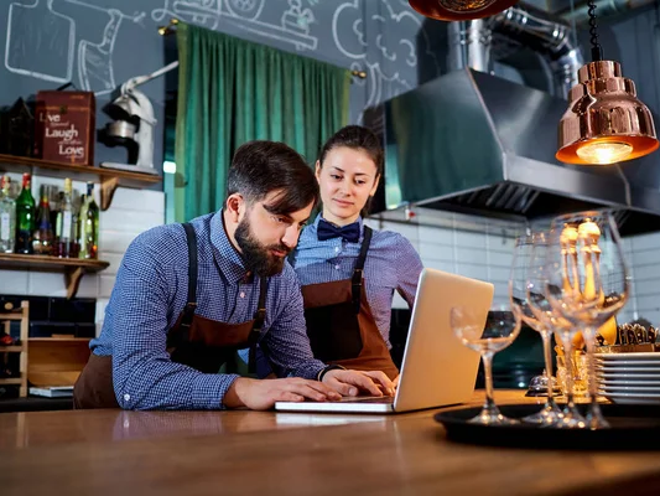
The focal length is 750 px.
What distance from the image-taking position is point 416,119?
13.3 feet

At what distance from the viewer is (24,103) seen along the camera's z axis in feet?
10.3

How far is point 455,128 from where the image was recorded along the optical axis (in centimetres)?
387

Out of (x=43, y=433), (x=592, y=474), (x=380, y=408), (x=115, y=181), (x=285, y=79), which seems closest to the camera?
(x=592, y=474)

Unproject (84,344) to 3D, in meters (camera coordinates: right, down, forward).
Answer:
(-1.04, 0.41, 3.18)

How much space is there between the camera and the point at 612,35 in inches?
214

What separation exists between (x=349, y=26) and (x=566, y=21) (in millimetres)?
1329

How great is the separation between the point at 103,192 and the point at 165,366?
1.93 metres

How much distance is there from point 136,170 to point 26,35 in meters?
0.78

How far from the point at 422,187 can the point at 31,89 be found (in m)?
1.94

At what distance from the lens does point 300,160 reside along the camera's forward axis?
191 centimetres

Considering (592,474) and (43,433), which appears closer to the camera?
(592,474)

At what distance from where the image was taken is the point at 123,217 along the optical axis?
134 inches

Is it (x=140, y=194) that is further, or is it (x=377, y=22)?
(x=377, y=22)

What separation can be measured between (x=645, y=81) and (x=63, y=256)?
4.16 meters

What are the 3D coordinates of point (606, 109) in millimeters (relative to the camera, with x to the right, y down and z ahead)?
(742, -371, 2033)

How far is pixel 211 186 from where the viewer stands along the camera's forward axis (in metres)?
3.53

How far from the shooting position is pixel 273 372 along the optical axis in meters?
2.07

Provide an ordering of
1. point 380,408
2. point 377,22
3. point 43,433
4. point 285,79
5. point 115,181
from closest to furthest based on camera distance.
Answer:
point 43,433 < point 380,408 < point 115,181 < point 285,79 < point 377,22

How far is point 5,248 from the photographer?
294cm

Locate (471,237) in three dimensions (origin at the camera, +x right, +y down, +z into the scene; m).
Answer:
(0.88, -0.07, 4.74)

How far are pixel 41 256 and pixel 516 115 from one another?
2443 millimetres

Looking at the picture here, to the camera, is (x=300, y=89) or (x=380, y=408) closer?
(x=380, y=408)
